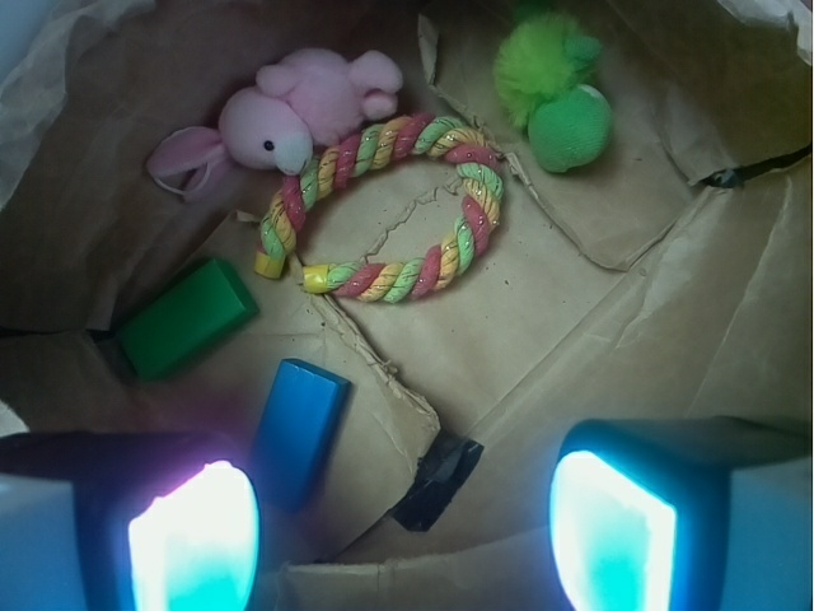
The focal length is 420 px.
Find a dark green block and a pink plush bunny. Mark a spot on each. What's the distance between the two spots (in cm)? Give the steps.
Dark green block: at (186, 317), depth ≈ 21.3 cm
Pink plush bunny: at (299, 115), depth ≈ 19.4 cm
Offset across the image ≈ 11.4 cm
Depth offset = 21.3 − 19.4 = 1.9 cm
Total distance = √(offset across the image² + depth offset²) = √(11.4² + 1.9²) = 11.6 cm
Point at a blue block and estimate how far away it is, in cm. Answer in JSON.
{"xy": [299, 425], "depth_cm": 20.8}
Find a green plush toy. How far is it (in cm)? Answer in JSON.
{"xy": [553, 91], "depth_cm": 18.2}
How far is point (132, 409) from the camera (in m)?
0.21
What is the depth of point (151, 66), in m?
0.17
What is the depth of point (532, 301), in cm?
22.2
